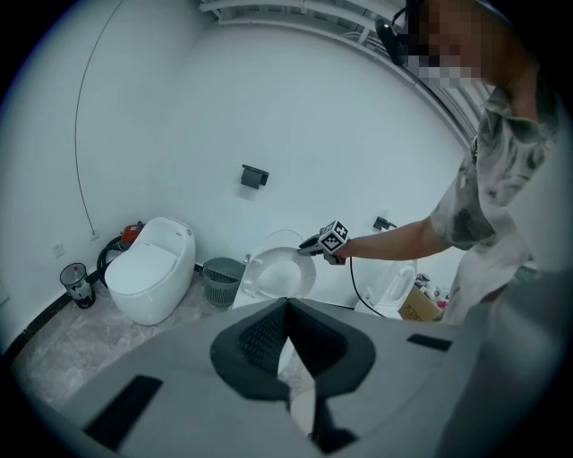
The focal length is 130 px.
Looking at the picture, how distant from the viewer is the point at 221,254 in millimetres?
1195

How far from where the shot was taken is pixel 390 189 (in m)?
1.00

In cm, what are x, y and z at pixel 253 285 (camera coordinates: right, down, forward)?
(-20.7, 35.1, 79.0)

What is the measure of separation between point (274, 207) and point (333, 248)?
0.72 metres

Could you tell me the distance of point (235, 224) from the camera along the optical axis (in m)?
1.10

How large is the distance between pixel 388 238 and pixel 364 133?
99.6cm

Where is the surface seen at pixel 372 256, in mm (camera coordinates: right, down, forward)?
(285, 89, 401)

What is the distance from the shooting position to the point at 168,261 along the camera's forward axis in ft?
2.24

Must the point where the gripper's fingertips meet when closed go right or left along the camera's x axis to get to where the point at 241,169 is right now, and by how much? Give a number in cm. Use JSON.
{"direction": "left", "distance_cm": 36.3}

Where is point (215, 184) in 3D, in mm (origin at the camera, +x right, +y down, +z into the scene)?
(-587, -367, 1000)

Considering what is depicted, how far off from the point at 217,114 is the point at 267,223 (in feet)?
3.28

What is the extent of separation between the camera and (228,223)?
1100 mm

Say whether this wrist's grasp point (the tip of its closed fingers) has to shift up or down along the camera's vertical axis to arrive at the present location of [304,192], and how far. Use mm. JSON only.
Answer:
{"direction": "up", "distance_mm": 340}

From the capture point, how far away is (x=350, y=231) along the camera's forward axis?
112.1cm

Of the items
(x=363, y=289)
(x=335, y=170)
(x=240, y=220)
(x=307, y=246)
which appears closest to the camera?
(x=307, y=246)

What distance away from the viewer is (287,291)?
2.714ft

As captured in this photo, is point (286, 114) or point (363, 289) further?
point (363, 289)

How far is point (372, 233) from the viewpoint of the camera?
44.27 inches

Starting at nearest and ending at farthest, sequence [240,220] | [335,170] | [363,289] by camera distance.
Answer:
1. [335,170]
2. [240,220]
3. [363,289]

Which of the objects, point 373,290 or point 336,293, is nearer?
point 373,290

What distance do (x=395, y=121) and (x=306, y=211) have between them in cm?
117.6

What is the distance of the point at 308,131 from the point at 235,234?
1.02 m

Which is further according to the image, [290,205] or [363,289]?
[363,289]

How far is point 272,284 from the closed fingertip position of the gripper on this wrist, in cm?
77.4

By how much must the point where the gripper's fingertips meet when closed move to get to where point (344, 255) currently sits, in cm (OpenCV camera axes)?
(19.6, 4.0, 34.7)

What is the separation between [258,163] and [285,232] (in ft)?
1.92

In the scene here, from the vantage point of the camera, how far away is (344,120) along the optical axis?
0.84 m
